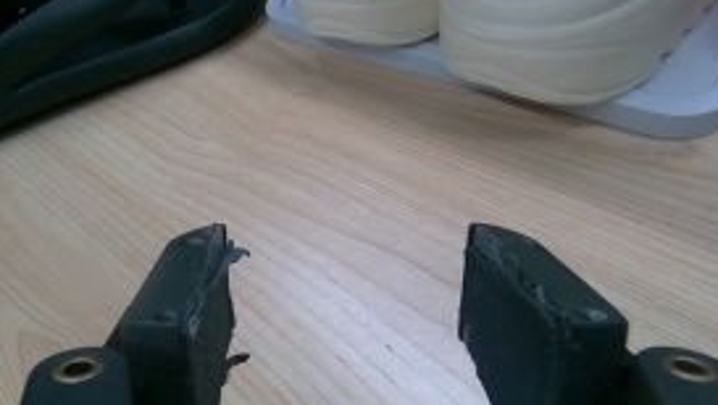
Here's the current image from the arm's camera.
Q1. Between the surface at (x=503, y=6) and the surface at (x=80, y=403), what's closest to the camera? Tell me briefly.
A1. The surface at (x=80, y=403) is nearer the lens.

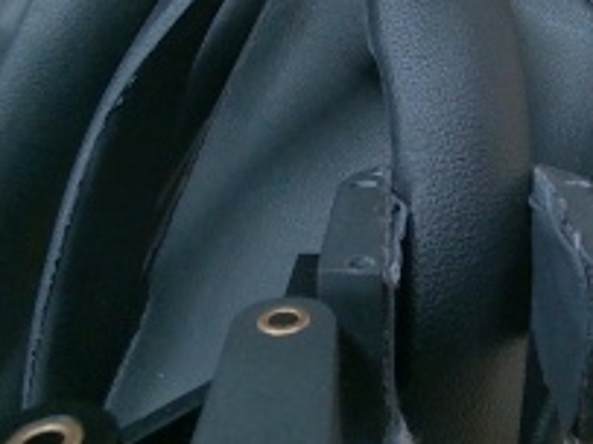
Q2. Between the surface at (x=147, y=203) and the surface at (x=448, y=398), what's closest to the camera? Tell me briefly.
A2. The surface at (x=448, y=398) is nearer the lens.

